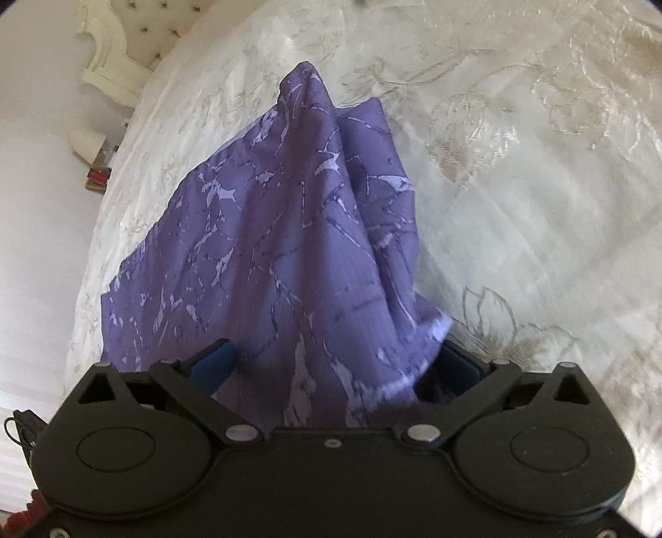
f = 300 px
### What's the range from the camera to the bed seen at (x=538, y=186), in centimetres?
Around 10.5cm

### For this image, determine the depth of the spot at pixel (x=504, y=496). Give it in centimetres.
Around 3.4cm

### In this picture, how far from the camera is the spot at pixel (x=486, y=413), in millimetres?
Around 63mm

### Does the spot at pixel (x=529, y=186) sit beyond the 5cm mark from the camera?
Yes

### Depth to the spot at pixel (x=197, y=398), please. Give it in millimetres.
Around 67mm

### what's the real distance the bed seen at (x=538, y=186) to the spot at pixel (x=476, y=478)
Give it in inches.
Around 4.5in

